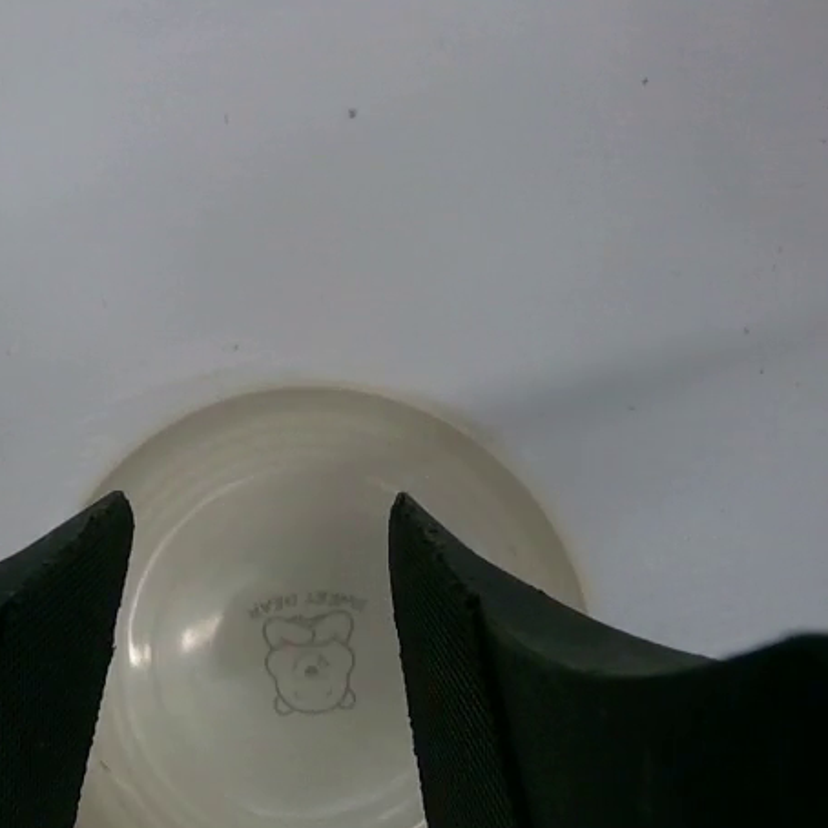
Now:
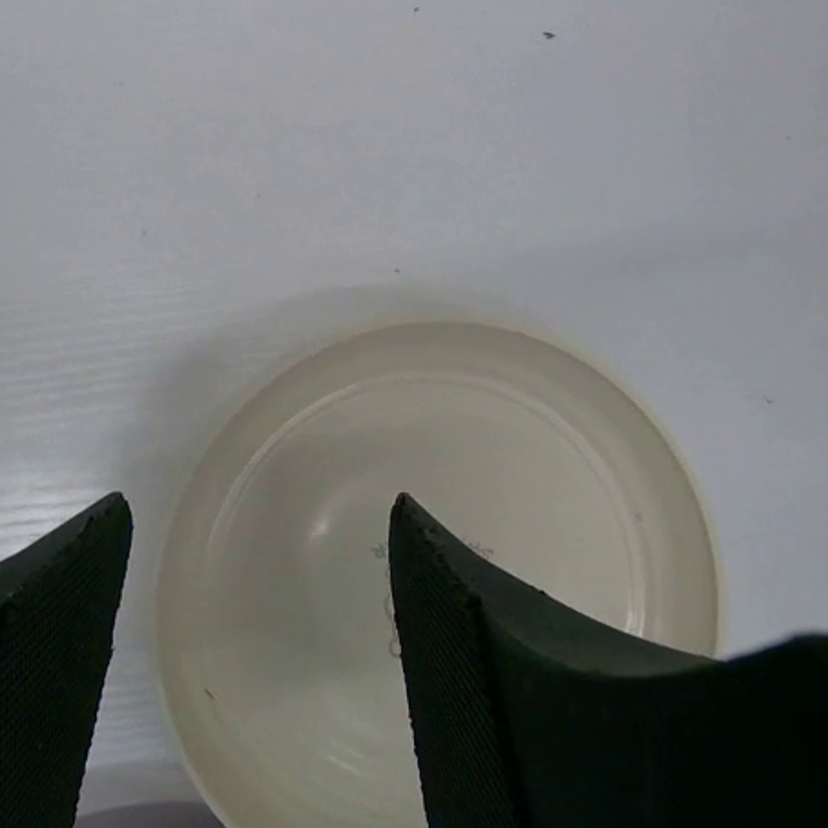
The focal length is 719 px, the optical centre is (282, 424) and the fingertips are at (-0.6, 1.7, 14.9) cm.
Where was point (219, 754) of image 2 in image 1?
out of view
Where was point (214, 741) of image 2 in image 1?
[108, 817]
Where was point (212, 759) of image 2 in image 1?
out of view
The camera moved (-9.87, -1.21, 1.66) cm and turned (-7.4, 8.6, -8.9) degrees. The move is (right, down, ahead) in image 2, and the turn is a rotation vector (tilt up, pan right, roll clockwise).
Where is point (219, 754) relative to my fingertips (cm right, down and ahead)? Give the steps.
Same point in image 1: out of view, so can't triangulate
Estimated depth ≈ 24.2 cm
Right of the camera = (x - centre x) · depth / focal length = (219 - 282) · 24.2 / 719 = -2.1 cm
Down from the camera = (y - centre y) · depth / focal length = (754 - 424) · 24.2 / 719 = 11.1 cm
From the fingertips = (right, down, depth) - fingertips = (-2.1, 11.1, 24.2) - (-0.6, 1.7, 14.9) = (-1.5, 9.4, 9.3) cm
Would closing now pinch that exact spot? no
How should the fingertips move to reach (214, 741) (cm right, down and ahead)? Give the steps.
Same point in image 1: (108, 817)
Lens distortion: small
Corrected for the turn = (108, 817) rotated by (7.4, -8.6, 8.9) degrees = (-50, 682)
Disparity in x = -50 - 214 = -264 px
Pixels from centre = -50 - 282 = -332 px
Depth = (focal length · move right - pixels from centre · move ahead) / disparity = (719 · (-9.87) - (-332) · 1.66) / (-264) = (-7096.53 - (-551.12)) / (-264) = -6545.41 / (-264) = 24.8 cm
Right of the camera = (x - centre x) · depth / focal length = (214 - 282) · 24.8 / 719 = -2.3 cm
Down from the camera = (y - centre y) · depth / focal length = (741 - 424) · 24.8 / 719 = 10.9 cm
From the fingertips = (right, down, depth) - fingertips = (-2.3, 10.9, 24.8) - (-0.6, 1.7, 14.9) = (-1.7, 9.2, 9.9) cm
Would closing now pinch that exact spot? no
